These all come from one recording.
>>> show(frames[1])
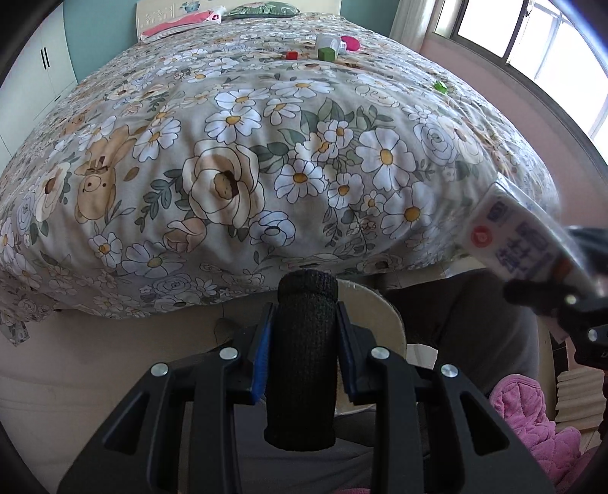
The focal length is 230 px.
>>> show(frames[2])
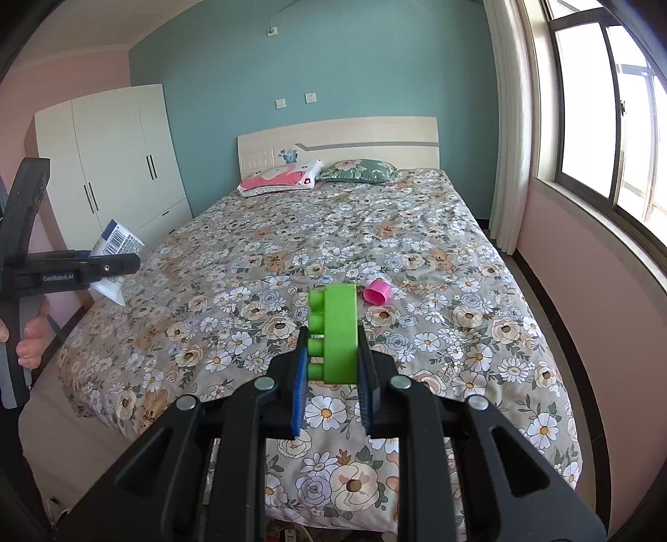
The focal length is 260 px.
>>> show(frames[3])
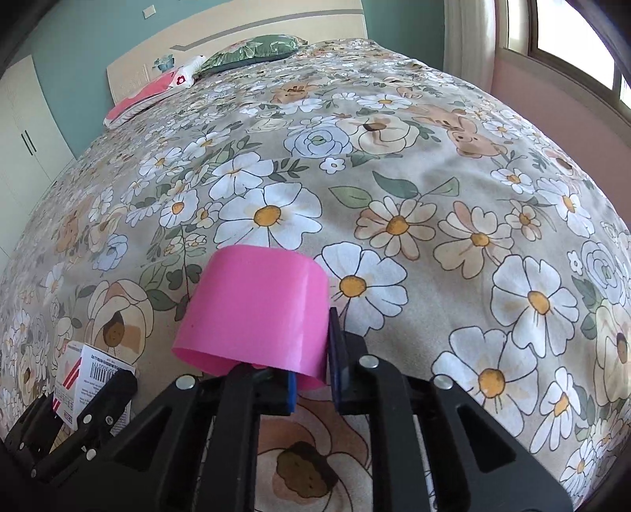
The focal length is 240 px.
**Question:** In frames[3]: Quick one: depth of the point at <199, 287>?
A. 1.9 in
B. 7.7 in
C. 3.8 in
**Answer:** C. 3.8 in

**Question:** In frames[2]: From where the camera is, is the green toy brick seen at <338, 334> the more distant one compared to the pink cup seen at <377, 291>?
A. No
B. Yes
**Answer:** A. No

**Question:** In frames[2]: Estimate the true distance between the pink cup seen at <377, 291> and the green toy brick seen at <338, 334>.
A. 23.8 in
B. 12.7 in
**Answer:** A. 23.8 in

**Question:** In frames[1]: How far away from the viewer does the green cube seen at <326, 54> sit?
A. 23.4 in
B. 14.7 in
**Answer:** B. 14.7 in

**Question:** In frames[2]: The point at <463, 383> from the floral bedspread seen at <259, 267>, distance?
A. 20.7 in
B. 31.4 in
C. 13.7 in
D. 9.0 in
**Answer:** B. 31.4 in

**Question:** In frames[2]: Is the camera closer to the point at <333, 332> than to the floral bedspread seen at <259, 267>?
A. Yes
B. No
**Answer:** A. Yes

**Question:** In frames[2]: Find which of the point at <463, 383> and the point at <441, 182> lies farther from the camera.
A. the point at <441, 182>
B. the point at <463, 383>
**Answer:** A. the point at <441, 182>

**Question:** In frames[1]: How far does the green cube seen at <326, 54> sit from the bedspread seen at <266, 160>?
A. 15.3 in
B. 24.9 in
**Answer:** A. 15.3 in

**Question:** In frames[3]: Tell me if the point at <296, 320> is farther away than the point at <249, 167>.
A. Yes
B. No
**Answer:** B. No

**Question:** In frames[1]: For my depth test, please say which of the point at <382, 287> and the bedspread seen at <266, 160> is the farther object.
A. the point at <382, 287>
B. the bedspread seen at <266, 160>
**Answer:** A. the point at <382, 287>

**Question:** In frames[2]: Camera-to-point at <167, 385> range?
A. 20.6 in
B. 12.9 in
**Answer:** A. 20.6 in

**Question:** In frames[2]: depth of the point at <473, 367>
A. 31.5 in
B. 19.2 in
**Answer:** B. 19.2 in

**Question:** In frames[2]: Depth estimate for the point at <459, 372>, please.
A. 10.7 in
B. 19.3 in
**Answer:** B. 19.3 in

